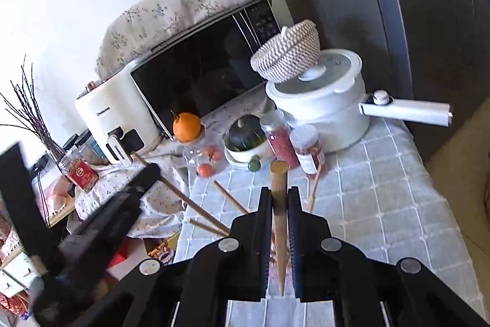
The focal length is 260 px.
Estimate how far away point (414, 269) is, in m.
0.063
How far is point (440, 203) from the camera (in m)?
0.398
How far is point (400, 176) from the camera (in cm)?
48.3
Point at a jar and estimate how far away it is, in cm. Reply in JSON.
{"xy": [274, 125], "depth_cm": 55.5}
